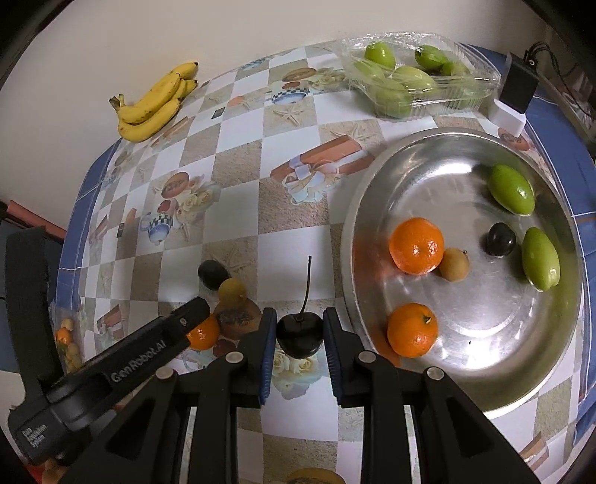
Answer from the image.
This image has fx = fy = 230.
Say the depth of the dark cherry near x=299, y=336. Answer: Approximately 11.6 centimeters.
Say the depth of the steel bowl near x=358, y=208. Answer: Approximately 15.4 centimeters.
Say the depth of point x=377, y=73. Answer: Approximately 18.4 centimeters.
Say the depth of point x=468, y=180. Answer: Approximately 16.1 centimeters.
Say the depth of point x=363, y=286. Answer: Approximately 14.7 centimeters.
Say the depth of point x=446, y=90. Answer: Approximately 15.8 centimeters.
